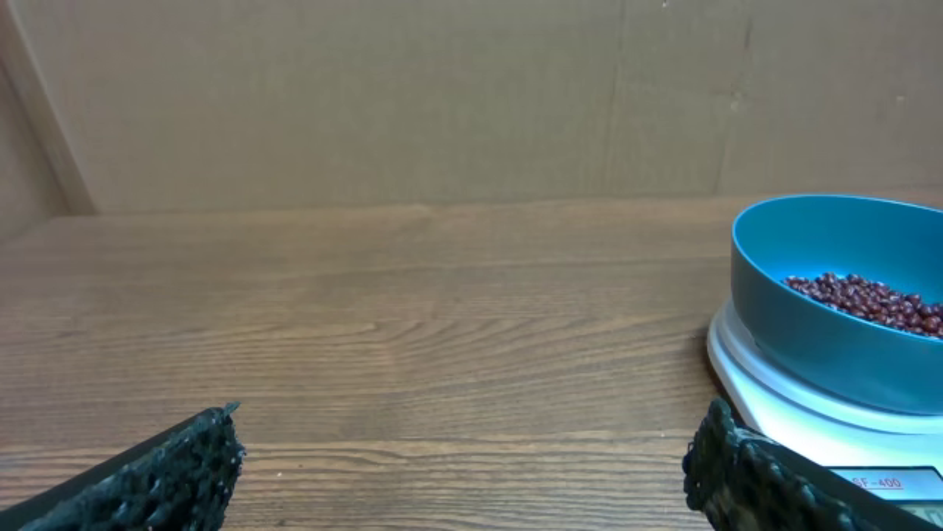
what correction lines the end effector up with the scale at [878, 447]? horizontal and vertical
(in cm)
right by 21.6 and down by 12.5

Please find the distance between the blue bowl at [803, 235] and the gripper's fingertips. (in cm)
35.7

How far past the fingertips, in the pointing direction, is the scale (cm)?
11.4

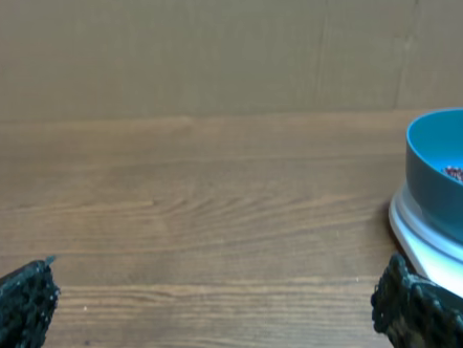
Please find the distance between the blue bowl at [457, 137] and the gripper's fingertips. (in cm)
35.7

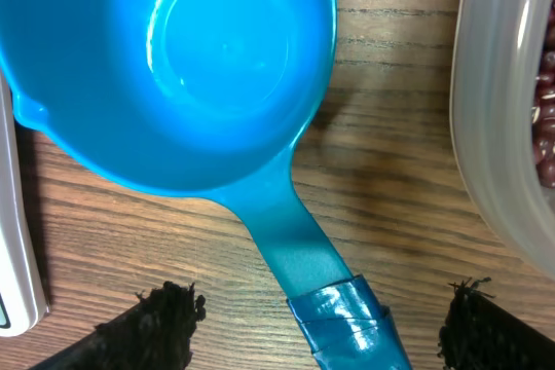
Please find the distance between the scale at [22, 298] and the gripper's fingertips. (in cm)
14.0

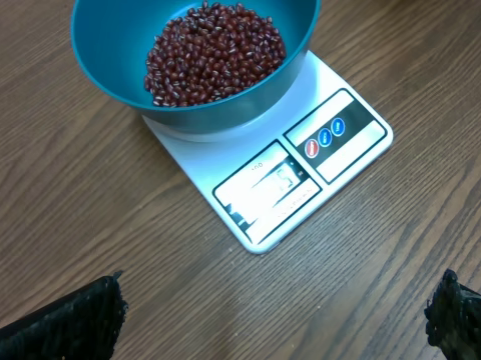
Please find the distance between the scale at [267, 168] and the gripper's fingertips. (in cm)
16.8

